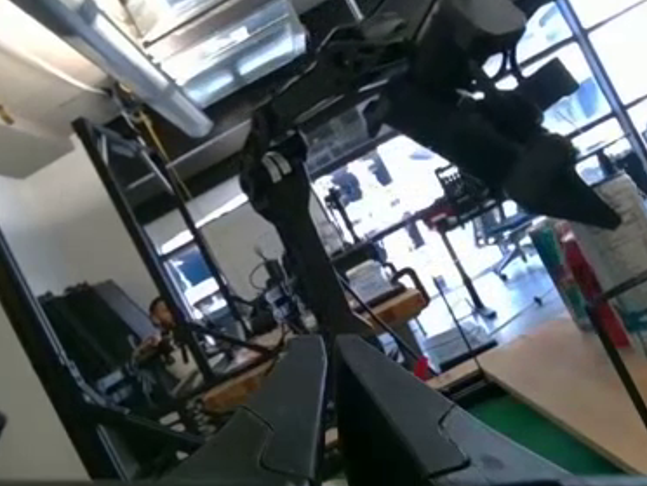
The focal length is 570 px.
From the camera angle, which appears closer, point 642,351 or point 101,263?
point 642,351

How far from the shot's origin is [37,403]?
3.30 m

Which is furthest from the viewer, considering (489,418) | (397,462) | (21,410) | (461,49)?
(21,410)

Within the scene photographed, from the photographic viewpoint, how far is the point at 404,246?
4.00 metres

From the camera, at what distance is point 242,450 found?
2.43 inches

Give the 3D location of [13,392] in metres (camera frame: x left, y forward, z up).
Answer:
(1.916, 3.315, -0.921)

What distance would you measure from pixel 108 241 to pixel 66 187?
1.674 ft

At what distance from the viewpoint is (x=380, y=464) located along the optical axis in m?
0.08

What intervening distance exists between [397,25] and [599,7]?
168.94 inches

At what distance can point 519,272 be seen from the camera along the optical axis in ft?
13.43

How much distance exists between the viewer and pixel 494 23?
41.9cm

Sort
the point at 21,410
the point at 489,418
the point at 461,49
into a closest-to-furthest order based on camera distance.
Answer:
1. the point at 461,49
2. the point at 489,418
3. the point at 21,410

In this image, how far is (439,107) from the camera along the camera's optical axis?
471 mm

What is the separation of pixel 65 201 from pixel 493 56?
161.31 inches

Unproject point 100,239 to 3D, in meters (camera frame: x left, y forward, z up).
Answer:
(1.616, 3.991, 0.024)

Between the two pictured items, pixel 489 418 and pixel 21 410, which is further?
pixel 21 410

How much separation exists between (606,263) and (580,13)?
4.24 metres

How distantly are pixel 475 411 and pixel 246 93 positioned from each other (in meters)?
3.99

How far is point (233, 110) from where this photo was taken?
14.369 ft

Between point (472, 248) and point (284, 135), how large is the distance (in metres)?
3.61

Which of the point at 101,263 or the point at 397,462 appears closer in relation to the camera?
the point at 397,462

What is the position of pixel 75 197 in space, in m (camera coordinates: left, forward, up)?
(1.805, 4.023, 0.328)

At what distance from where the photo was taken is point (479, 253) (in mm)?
4099
